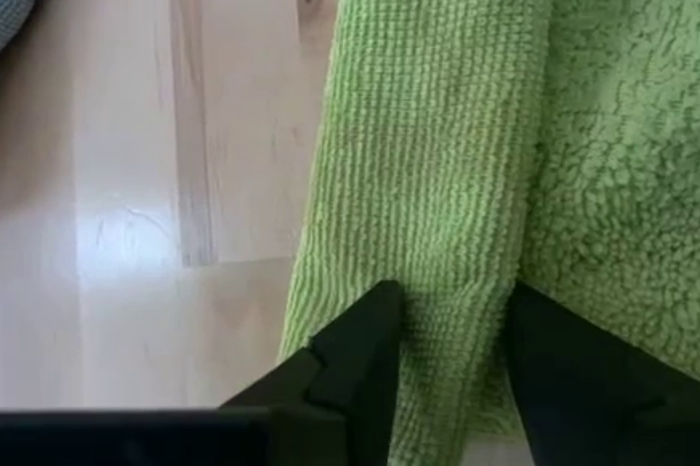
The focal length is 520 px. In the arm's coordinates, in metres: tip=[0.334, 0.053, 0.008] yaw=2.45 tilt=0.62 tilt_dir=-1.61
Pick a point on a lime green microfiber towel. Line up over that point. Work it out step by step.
Lime green microfiber towel: pixel (615, 135)
Spot straight below the gripper: (452, 303)
Error right in the image ≈ 0.034 m
Error up in the image ≈ 0.031 m
Image right, in the arm's axes = (cos(yaw), sin(yaw)) = (cos(2.45), sin(2.45)) = (-0.770, 0.638)
Image up, in the arm's axes = (-sin(yaw), cos(yaw)) = (-0.638, -0.770)
Move = error right × image right + error up × image up = 0.034 × (-0.770, 0.638) + 0.031 × (-0.638, -0.770) = (-0.046, -0.002) m
Target = tip + move = (0.334, 0.053) + (-0.046, -0.002) = (0.288, 0.051) m
Distance to move = √((-0.046)² + (-0.002)²) = 0.046 m
Already lined up (within 0.02 m)? 0.046 ≥ 0.02, so no
